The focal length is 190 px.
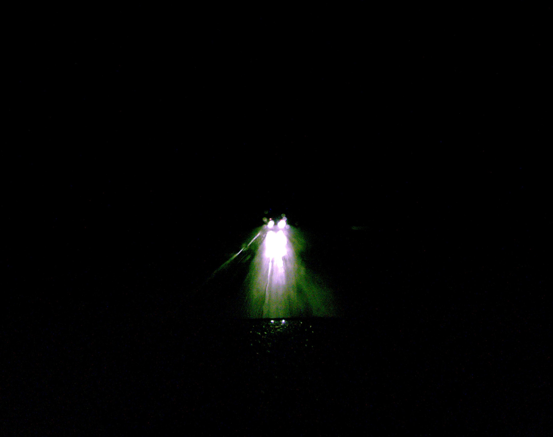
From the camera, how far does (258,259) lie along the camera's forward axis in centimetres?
818

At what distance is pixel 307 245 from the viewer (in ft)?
39.1

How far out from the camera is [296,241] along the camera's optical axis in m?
14.1

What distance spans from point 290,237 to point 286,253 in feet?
26.3

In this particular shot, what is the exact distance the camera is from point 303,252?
9.42 meters

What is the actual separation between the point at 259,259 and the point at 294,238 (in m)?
8.08

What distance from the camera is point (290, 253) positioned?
9.29 meters

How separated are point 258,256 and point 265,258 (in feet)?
2.77

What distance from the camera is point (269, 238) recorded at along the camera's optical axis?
17015 millimetres

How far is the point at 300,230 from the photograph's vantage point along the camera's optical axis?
84.8 ft

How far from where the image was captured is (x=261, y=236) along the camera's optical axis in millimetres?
18920

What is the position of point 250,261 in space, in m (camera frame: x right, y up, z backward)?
(-1.11, -1.67, -7.97)

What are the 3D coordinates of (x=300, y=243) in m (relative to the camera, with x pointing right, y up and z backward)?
(1.53, -1.50, -12.78)

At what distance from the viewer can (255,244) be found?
13.4m

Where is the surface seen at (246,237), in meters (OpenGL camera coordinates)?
(-2.70, -1.48, -17.09)
